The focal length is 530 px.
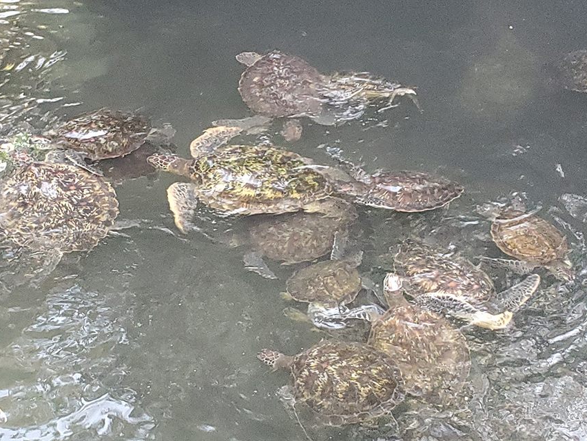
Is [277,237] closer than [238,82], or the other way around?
[277,237]

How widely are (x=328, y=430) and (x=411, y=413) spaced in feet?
1.42

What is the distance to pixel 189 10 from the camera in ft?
18.7

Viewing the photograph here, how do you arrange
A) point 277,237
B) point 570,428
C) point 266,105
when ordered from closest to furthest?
point 570,428 → point 277,237 → point 266,105

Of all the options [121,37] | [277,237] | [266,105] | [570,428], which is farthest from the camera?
[121,37]

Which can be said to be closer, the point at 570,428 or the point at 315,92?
the point at 570,428

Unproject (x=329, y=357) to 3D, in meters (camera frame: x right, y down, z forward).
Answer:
(0.19, 0.70, 2.71)

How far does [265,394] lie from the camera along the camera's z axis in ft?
9.33

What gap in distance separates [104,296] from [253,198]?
1.12 metres

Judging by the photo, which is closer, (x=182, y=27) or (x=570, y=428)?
(x=570, y=428)

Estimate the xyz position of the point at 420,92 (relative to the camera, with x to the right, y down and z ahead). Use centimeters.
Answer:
(117, -117, 480)

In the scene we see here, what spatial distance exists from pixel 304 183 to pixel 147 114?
171 centimetres

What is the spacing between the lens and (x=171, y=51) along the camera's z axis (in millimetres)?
5228

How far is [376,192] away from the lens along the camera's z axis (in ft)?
12.0

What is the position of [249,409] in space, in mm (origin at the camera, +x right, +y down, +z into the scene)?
(-232, 992, 2786)

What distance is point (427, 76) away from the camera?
4.98 metres

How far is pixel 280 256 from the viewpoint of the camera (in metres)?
3.40

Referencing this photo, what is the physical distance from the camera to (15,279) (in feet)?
10.9

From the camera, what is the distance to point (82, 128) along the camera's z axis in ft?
13.2

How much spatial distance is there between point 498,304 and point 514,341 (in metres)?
0.23

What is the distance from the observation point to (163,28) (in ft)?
18.0

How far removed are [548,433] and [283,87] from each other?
3.21 m

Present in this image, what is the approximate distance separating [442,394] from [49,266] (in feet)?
8.09
